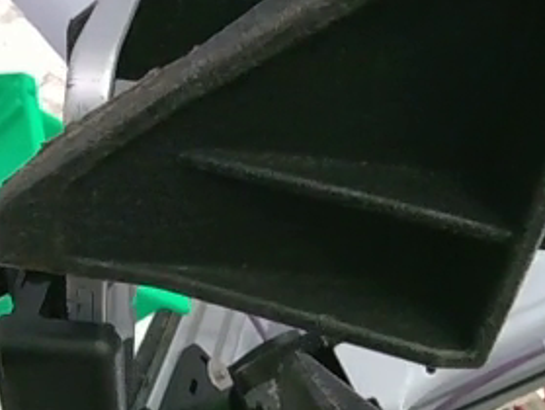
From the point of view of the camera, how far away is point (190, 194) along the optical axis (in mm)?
118

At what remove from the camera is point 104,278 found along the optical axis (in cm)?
12.4

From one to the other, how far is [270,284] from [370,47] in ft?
0.130

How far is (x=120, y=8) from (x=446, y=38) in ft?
0.216

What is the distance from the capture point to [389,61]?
0.357ft

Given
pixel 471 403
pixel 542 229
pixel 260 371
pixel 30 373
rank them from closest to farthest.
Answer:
1. pixel 542 229
2. pixel 30 373
3. pixel 260 371
4. pixel 471 403

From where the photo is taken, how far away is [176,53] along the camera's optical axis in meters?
0.188

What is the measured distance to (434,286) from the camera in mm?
124

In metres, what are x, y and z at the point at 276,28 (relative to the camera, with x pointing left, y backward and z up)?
(0.000, -0.102, 0.022)

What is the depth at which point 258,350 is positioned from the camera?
468 mm

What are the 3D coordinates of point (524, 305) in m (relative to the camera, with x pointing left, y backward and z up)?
(-0.135, -0.434, -0.055)

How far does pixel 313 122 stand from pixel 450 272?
1.26 inches

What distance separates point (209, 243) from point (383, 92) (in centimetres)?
3.5

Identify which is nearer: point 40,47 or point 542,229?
point 542,229

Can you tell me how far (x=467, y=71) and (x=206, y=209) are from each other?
42 mm

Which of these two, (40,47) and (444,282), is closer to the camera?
(444,282)

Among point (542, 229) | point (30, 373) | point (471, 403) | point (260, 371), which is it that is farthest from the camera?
point (471, 403)

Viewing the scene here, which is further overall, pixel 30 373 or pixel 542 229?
pixel 30 373

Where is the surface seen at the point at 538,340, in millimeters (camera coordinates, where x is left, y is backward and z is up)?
(-252, -768, -132)

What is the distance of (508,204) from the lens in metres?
0.111

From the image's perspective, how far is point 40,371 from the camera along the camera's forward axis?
0.135 m

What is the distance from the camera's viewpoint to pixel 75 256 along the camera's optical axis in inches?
4.79

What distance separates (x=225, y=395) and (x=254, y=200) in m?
0.396
